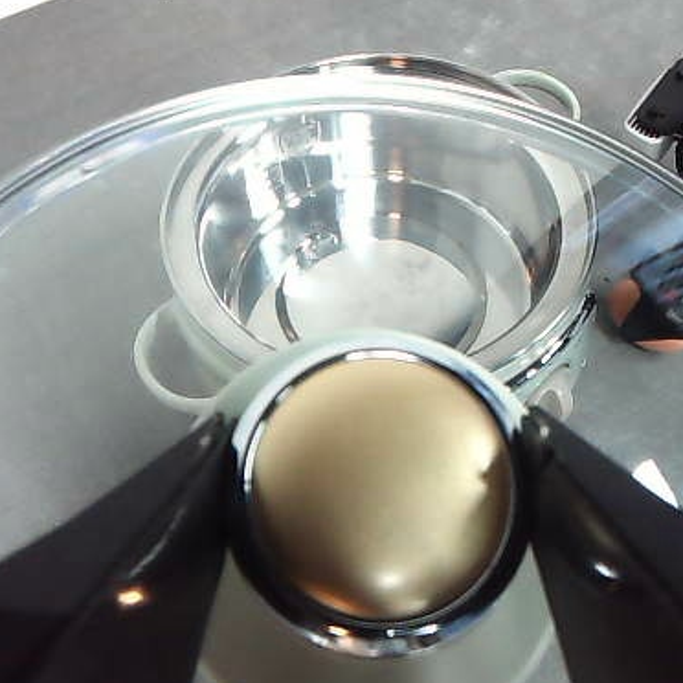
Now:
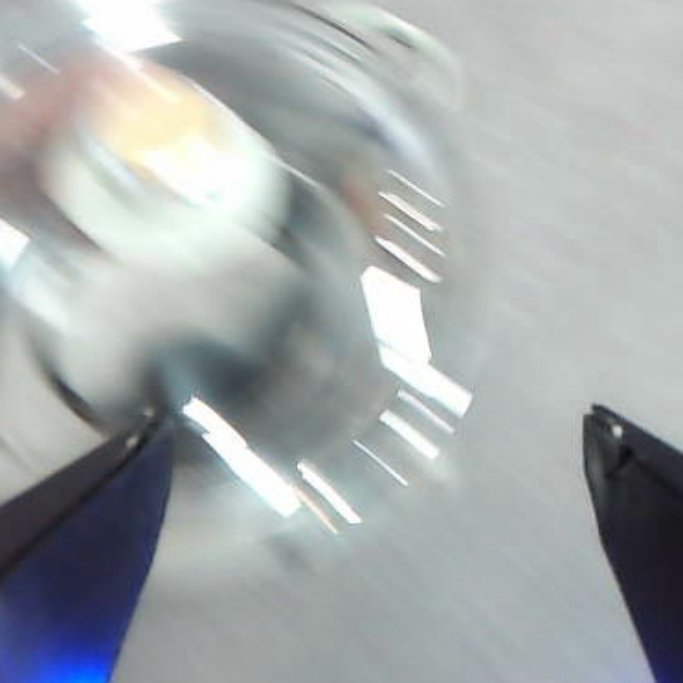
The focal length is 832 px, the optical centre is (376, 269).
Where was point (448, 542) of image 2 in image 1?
hidden
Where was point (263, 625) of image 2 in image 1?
hidden
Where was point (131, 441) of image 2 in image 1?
on the gripper
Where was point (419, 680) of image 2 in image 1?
hidden
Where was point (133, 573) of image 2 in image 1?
on the gripper
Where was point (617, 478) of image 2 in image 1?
on the gripper
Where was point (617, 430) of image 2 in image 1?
on the gripper
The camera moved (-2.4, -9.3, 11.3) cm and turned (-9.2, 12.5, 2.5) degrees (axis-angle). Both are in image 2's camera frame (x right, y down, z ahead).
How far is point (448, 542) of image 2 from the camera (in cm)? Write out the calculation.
In image 1: hidden, so can't triangulate
Depth by eye: about 41.5 cm
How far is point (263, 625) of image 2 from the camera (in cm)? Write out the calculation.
In image 1: hidden, so can't triangulate
Depth by eye: about 38.6 cm
